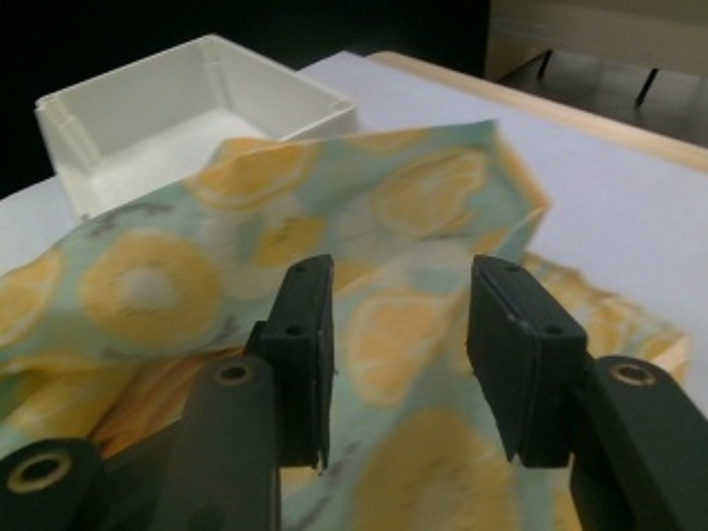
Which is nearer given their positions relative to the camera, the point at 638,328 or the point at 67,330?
the point at 67,330

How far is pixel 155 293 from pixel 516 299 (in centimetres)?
14.1

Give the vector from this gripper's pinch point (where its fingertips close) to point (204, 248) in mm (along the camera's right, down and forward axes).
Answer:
(-68, -13, 75)

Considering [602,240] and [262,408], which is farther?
[602,240]

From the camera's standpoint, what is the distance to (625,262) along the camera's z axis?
0.292 m

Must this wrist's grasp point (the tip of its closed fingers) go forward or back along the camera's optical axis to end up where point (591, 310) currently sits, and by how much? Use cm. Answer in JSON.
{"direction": "forward", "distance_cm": 9.3}

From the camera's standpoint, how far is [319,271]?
0.321 feet

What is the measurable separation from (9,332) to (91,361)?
2.8 centimetres

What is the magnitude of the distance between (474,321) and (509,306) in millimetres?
16

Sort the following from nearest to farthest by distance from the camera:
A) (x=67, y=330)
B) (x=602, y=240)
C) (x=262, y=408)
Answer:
(x=262, y=408) < (x=67, y=330) < (x=602, y=240)

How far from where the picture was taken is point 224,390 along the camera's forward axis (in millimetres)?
65

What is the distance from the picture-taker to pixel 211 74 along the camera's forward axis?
0.543 metres

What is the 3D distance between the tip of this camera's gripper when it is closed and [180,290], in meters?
0.106

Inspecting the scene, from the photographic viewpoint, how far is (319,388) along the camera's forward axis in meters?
0.076

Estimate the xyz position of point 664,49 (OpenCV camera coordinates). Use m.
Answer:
(0.810, -0.562, 1.230)

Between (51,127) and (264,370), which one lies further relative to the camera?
(51,127)

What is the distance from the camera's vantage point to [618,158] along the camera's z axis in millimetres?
366

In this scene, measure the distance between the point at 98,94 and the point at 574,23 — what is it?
4.390 ft

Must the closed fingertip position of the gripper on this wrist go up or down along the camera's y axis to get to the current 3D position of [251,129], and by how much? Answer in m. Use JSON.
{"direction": "up", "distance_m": 0.154}

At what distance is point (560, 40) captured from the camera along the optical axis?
4.651ft

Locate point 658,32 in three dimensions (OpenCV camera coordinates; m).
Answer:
(0.784, -0.601, 1.216)

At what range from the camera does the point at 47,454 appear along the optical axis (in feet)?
0.185

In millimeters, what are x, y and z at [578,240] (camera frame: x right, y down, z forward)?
(148, -17, 313)

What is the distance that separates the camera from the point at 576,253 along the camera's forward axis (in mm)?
305

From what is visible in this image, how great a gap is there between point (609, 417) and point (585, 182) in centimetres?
33.4

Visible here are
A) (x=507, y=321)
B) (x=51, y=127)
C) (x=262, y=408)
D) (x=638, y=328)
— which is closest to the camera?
(x=262, y=408)

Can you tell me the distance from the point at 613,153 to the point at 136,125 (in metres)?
0.474
